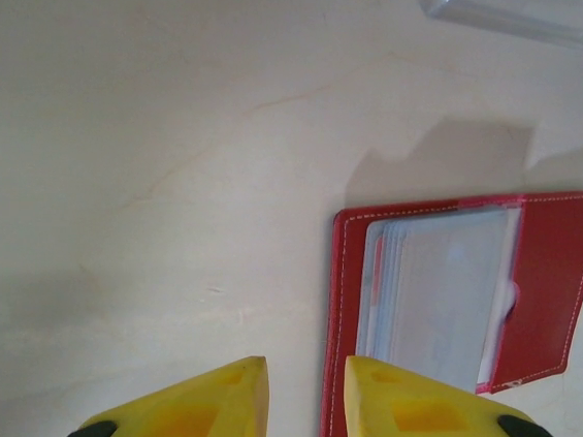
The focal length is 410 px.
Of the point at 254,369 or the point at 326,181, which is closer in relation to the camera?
the point at 254,369

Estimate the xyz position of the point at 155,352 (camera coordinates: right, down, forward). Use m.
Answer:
(-0.042, 0.041, 0.124)

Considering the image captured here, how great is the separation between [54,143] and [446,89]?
129 mm

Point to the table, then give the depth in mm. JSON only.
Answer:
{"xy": [124, 185], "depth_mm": 109}

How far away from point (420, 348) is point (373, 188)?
0.068 meters

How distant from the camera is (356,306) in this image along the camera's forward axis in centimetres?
14.5

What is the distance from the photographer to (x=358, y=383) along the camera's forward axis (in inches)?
2.95

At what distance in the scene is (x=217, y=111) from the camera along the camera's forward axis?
0.375 feet

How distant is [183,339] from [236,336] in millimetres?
18

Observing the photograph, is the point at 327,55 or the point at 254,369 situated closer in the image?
the point at 254,369

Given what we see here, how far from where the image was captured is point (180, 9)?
10.4cm

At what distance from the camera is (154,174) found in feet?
0.365

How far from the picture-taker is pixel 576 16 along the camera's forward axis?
0.170 meters

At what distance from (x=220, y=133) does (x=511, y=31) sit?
0.404 feet

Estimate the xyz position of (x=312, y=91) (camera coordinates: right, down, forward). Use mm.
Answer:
(6, -39, 126)

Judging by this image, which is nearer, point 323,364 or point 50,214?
point 50,214

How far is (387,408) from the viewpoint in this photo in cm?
6.6

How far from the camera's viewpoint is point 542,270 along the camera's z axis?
0.639 ft
